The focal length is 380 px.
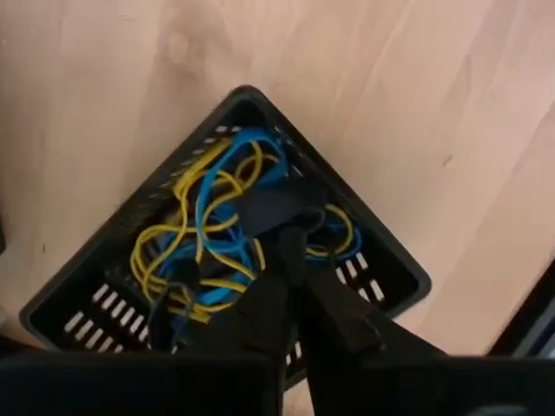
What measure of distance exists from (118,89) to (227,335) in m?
0.17

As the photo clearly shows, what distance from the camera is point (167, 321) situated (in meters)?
0.21

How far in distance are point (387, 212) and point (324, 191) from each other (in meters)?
0.06

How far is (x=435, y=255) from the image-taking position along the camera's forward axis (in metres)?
0.21

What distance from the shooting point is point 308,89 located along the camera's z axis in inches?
7.34

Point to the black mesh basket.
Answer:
(226, 232)

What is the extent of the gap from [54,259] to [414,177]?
211mm

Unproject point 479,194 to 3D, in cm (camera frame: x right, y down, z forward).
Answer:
(10.5, -0.7, 20.3)

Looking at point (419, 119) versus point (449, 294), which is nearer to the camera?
point (419, 119)

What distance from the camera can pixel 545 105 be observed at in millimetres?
188

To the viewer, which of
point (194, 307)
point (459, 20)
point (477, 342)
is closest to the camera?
point (459, 20)

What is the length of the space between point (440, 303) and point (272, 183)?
129 millimetres

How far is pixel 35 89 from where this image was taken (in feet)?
0.61

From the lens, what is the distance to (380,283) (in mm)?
175

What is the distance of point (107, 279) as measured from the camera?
0.21m

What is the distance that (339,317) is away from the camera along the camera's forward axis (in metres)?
0.07

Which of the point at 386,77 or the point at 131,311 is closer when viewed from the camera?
the point at 386,77

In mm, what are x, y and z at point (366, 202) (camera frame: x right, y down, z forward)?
(47, -3, 205)
